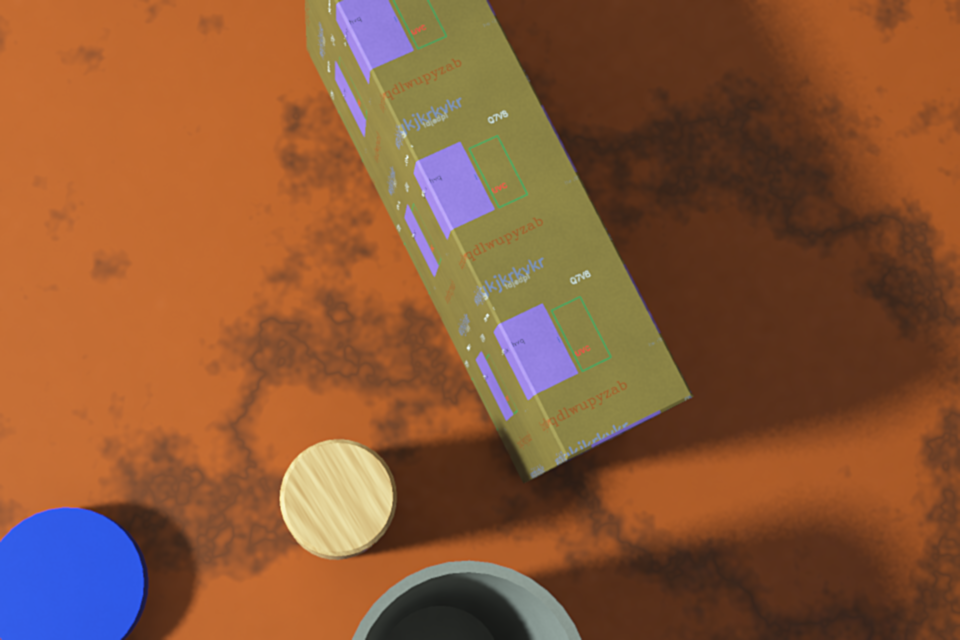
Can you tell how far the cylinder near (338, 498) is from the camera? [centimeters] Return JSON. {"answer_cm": 43.2}
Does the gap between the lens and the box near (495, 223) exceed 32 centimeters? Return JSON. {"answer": true}
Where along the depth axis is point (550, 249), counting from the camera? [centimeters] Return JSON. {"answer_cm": 41.7}
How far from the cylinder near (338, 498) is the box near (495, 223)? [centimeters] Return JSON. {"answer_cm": 9.4}
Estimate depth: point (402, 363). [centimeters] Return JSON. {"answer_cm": 50.1}
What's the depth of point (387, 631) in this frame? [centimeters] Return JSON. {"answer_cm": 46.3}
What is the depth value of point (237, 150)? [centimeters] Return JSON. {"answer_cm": 50.8}
